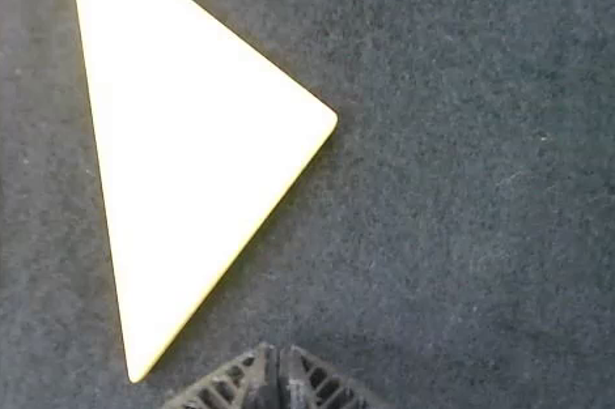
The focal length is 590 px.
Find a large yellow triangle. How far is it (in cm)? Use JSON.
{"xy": [186, 148], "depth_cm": 14.7}
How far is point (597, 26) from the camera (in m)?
0.15
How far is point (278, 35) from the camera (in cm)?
14.8
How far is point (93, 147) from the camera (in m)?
0.15
